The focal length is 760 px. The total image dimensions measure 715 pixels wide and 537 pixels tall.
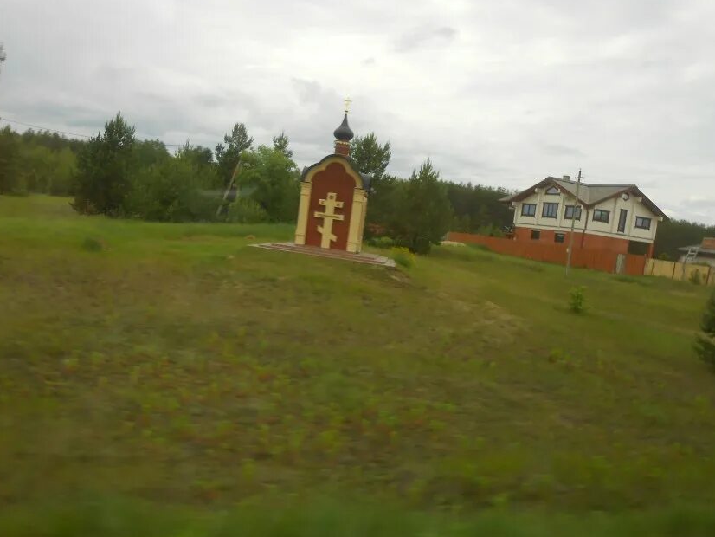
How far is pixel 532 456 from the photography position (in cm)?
912

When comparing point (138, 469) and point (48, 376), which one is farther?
point (48, 376)

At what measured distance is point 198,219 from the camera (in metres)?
48.3

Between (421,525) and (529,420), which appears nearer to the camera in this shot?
(421,525)

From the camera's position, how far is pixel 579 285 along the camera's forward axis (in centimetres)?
4022

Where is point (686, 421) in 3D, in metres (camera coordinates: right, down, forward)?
(5.78, 2.69, 13.59)

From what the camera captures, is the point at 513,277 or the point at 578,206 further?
the point at 578,206

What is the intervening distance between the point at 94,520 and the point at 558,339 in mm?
18410

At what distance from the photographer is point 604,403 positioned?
14.4 m

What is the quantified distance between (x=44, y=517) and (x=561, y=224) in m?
61.6

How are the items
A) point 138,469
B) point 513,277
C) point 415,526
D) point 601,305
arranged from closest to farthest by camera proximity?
point 415,526, point 138,469, point 601,305, point 513,277

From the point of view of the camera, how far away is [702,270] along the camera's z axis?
178 feet

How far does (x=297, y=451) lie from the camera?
348 inches

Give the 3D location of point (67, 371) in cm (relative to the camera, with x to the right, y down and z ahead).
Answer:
(-444, 157, 1142)

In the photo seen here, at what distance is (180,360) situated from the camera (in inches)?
525

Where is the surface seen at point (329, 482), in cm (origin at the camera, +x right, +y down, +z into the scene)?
(-28, 215, 761)

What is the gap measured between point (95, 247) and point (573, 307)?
698 inches

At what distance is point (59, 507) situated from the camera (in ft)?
16.3

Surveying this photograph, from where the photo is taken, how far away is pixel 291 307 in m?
20.3

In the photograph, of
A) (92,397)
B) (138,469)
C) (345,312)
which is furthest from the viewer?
(345,312)

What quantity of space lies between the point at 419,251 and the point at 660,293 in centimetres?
1387

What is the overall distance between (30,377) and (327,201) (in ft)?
69.9

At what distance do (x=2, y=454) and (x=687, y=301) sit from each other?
39.5 meters
